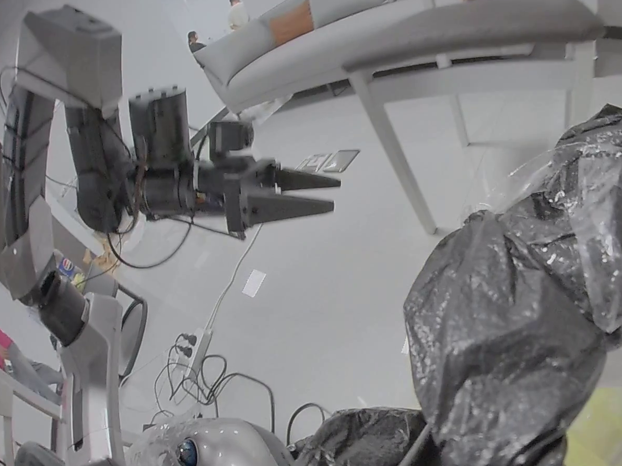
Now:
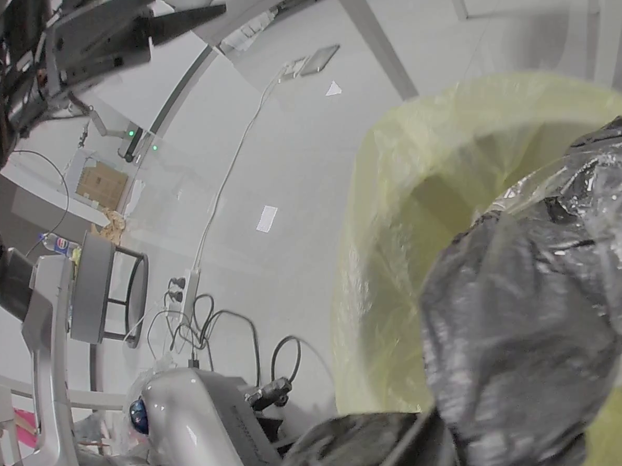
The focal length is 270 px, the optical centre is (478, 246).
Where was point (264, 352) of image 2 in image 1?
[280, 415]
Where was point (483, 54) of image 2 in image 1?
[481, 180]
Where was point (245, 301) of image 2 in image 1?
[263, 368]
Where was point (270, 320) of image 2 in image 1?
[288, 388]
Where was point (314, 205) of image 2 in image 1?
[338, 294]
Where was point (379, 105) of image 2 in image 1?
[396, 216]
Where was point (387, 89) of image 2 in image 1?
[402, 202]
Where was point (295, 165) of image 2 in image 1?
[320, 255]
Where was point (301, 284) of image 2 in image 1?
[324, 360]
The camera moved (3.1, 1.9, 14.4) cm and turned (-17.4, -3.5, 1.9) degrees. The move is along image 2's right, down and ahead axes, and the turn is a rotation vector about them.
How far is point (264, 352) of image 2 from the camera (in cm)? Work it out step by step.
Same point in image 1: (280, 415)
Lens distortion: too large to triangulate
Depth by eye ≈ 43.7 cm
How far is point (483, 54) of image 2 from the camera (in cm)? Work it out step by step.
Same point in image 1: (481, 180)
Lens distortion: too large to triangulate
Depth by eye ≈ 52.3 cm
